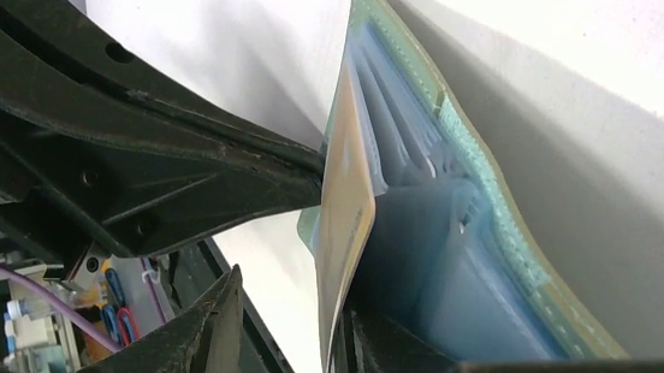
the golden card seen at (349, 230) range from camera - 120mm
the golden card seen at (349, 230) side-to-side offset - 17mm to the right
